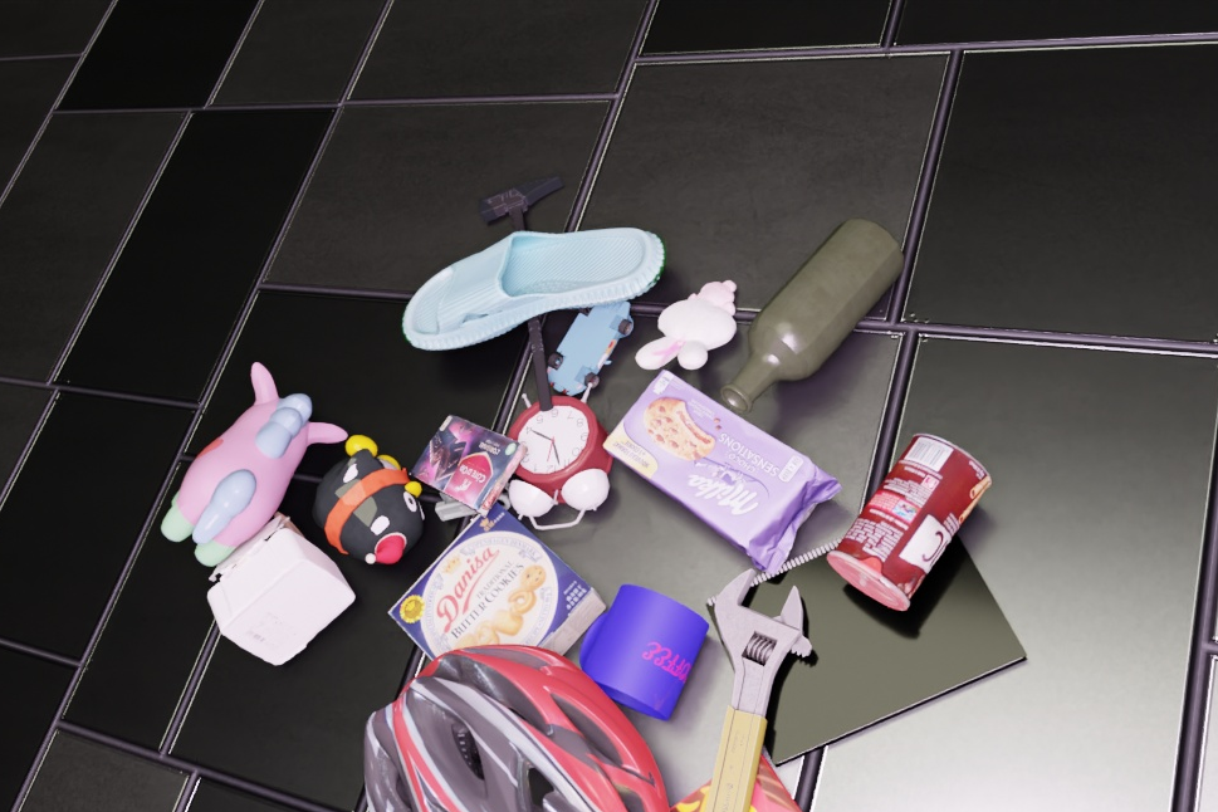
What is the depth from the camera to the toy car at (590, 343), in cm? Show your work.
Edge pixels: (623, 301), (562, 393)
Real size across the line of sight ≈ 10.8 cm
Size in pixels = √((623 - 562)² + (393 - 301)²) = 110 px
Focal length ≈ 1150 px
Depth = focal length · real size / size in pixels = 1150 · 10.8 / 110 = 112.9 cm
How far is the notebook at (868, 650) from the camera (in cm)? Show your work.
Edge pixels: (765, 745), (1018, 638)
Real size across the line of sight ≈ 21.8 cm
Size in pixels = √((1018 - 765)² + (745 - 638)²) = 275 px
Depth = focal length · real size / size in pixels = 1150 · 21.8 / 275 = 91.2 cm
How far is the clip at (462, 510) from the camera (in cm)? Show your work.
Edge pixels: (434, 508), (507, 501)
Real size across the line of sight ≈ 7.0 cm
Size in pixels = √((507 - 434)² + (508 - 501)²) = 73 px
Depth = focal length · real size / size in pixels = 1150 · 7.0 / 73 = 110.3 cm
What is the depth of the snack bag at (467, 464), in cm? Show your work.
Edge pixels: (430, 439), (506, 482)
Real size across the line of sight ≈ 8.3 cm
Size in pixels = √((506 - 430)² + (482 - 439)²) = 87 px
Depth = focal length · real size / size in pixels = 1150 · 8.3 / 87 = 109.7 cm
